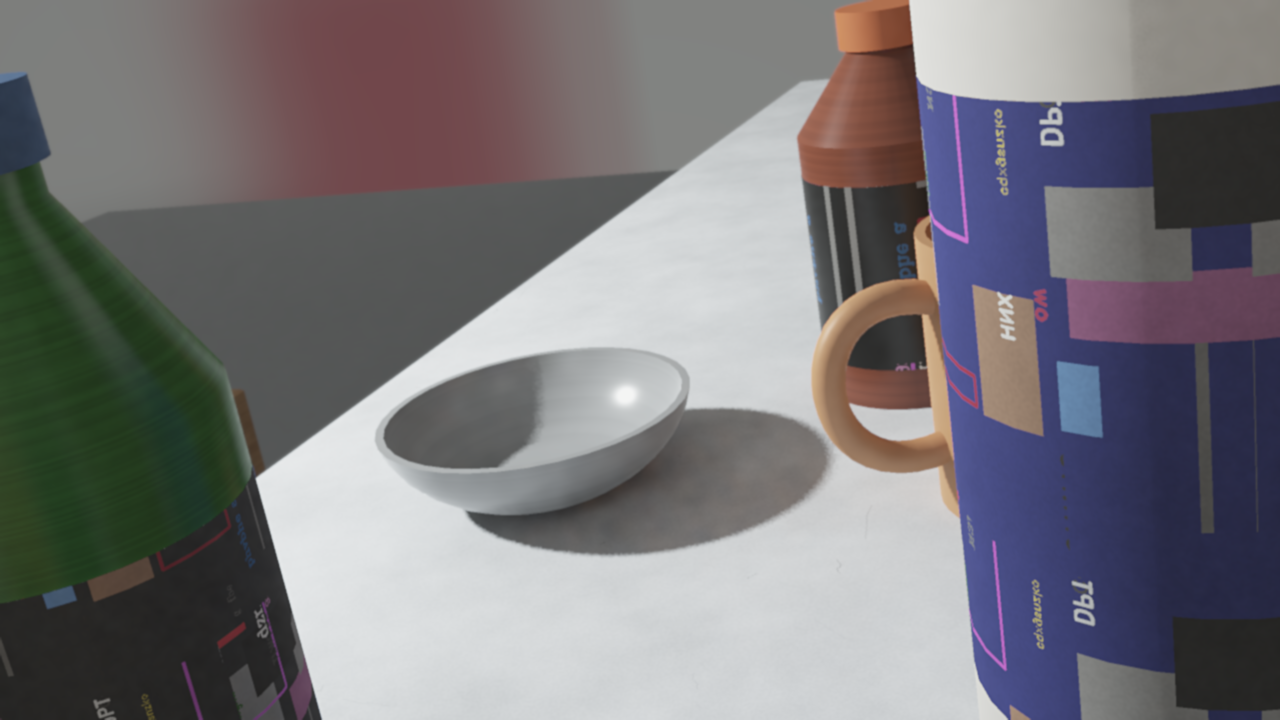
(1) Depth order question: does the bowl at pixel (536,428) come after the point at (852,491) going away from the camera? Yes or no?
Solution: yes
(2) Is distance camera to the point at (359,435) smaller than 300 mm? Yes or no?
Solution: no
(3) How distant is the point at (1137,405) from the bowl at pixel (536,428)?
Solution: 332 mm
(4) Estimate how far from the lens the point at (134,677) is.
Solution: 227 mm
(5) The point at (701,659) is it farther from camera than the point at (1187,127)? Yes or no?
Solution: yes
